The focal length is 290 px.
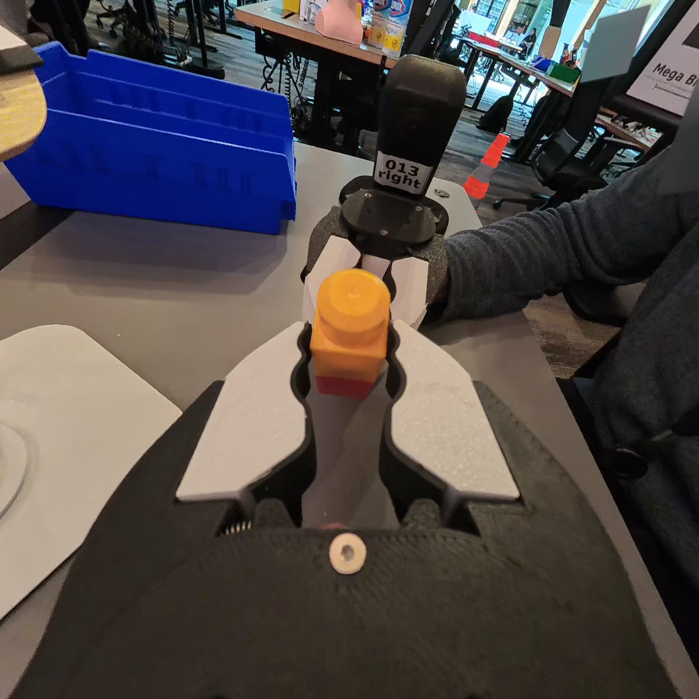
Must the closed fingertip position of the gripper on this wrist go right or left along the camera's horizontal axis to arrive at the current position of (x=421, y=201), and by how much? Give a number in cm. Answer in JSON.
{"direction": "right", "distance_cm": 5.8}

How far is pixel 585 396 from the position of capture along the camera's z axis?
39.1cm

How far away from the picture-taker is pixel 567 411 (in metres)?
0.312

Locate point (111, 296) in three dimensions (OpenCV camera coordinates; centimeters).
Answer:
(-22.4, -5.0, 27.6)

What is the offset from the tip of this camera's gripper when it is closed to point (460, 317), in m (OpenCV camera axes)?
(0.138, -0.029, 0.222)

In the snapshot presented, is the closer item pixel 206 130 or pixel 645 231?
pixel 645 231

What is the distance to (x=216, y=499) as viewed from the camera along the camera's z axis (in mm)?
61

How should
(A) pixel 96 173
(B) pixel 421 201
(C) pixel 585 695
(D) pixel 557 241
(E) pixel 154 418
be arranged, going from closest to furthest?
1. (C) pixel 585 695
2. (E) pixel 154 418
3. (B) pixel 421 201
4. (A) pixel 96 173
5. (D) pixel 557 241

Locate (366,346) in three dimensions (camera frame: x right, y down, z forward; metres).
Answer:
(0.007, -0.001, 0.115)

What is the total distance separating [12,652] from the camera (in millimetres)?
141

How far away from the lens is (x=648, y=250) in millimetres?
329

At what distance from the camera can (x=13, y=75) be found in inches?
5.40

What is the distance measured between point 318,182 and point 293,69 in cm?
335.4

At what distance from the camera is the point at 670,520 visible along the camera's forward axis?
0.840 ft

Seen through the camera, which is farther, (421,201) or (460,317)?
(460,317)

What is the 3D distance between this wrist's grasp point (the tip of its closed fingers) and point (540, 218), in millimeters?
378

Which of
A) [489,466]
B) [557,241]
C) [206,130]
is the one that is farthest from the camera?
[206,130]

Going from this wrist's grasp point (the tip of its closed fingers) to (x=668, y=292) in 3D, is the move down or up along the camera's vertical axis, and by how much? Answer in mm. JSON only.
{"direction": "up", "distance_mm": 46}

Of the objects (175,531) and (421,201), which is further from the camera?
(421,201)

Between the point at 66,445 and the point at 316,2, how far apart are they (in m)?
1.992

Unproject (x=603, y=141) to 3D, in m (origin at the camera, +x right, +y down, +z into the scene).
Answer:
(1.676, -1.373, 1.935)

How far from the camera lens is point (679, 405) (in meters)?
0.258

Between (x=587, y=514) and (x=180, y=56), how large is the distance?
4446mm

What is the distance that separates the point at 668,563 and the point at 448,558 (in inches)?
14.69

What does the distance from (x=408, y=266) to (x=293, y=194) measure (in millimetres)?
214

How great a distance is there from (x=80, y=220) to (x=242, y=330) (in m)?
0.238

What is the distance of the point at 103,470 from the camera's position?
0.622 feet
